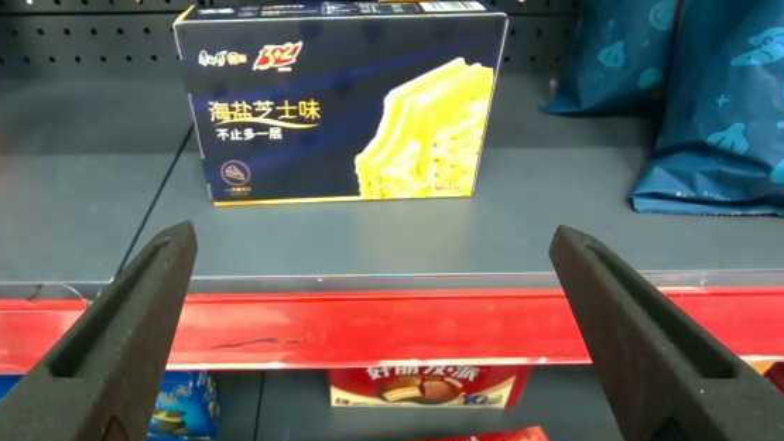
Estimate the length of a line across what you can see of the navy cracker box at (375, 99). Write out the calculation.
True size ≈ 18.6 cm
Edge pixels: (191, 106), (493, 95)
Apparent size = √((493 - 191)² + (106 - 95)²) = 302 px
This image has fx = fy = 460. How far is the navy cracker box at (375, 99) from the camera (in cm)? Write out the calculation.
Depth = focal length · true size / apparent size = 460 · 18.6 / 302 = 28.3 cm
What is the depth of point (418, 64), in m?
0.271
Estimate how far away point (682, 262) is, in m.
0.262
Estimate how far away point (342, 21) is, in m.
0.250
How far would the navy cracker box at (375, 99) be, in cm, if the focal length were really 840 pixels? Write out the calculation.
Depth = focal length · true size / apparent size = 840 · 18.6 / 302 = 51.7 cm
